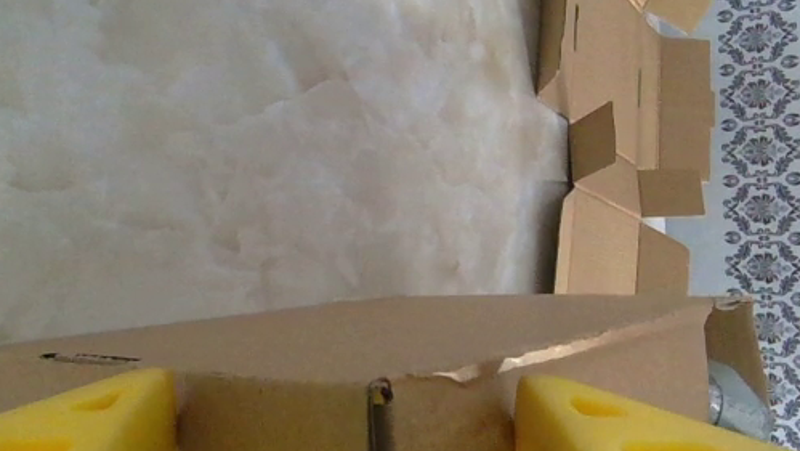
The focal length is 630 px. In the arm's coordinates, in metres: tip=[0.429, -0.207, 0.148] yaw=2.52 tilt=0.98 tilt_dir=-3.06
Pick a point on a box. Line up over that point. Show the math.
Box: pixel (347, 427)
Spot straight below the gripper: (344, 405)
Gap right in the picture ≈ -0.015 m
Gap up in the picture ≈ 0.002 m
Picture right, in the arm's axes = (cos(yaw), sin(yaw)) = (cos(2.52), sin(2.52)) = (-0.813, 0.582)
Picture up, in the arm's axes = (-sin(yaw), cos(yaw)) = (-0.582, -0.813)
Move = gap right × picture right + gap up × picture up = -0.015 × (-0.813, 0.582) + 0.002 × (-0.582, -0.813) = (0.011, -0.010) m
Goal = tip + move = (0.429, -0.207) + (0.011, -0.010) = (0.440, -0.217) m
Distance to move = √(0.011² + (-0.010)²) = 0.015 m
Lined up before moving (within 0.02 m)? 0.015 < 0.02, so yes
